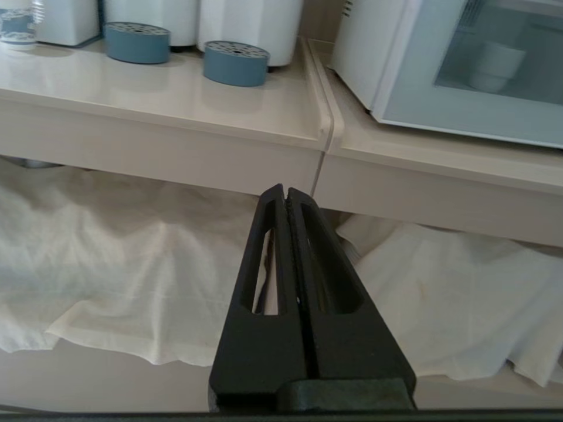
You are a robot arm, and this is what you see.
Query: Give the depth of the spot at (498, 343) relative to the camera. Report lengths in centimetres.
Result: 85.7 centimetres
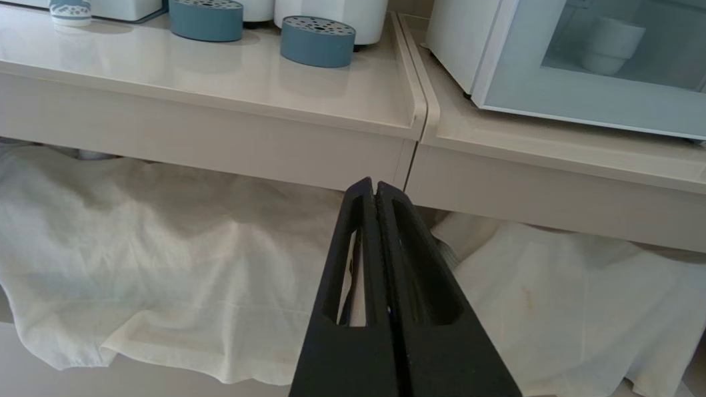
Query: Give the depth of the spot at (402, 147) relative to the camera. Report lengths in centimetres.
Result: 54.8 centimetres
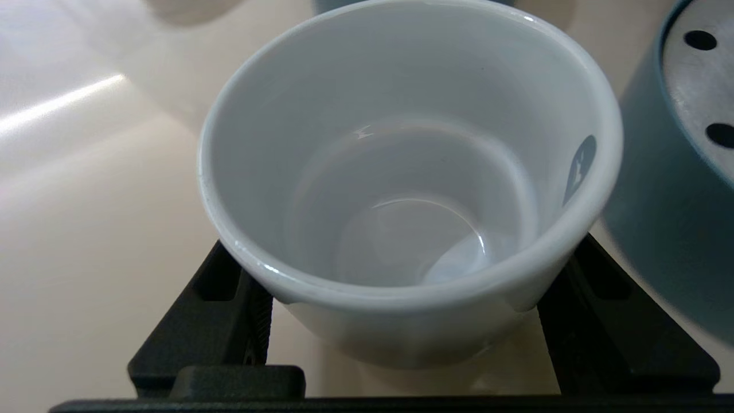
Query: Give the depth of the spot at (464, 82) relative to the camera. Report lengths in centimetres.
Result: 10.4 centimetres
